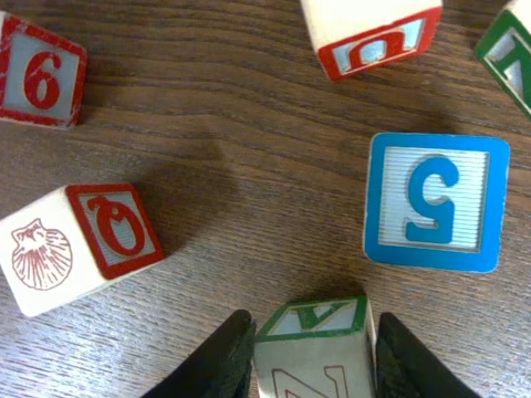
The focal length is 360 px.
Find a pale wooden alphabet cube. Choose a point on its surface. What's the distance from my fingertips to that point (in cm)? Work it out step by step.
Where the fingertips would meet: at (311, 329), depth ≈ 9.5 cm
Pale wooden alphabet cube: at (77, 241), depth ≈ 9.9 cm
Forward = object depth - fingertip depth = 9.9 - 9.5 = 0.4 cm
Right of the fingertips ≈ -6.5 cm
Down from the fingertips ≈ -2.3 cm
Total distance = √(forward² + right² + down²) = √(0.4² + (-6.5)² + (-2.3)²) = 6.9 cm
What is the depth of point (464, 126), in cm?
10.8
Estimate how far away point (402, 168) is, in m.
0.08
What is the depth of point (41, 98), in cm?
11.5
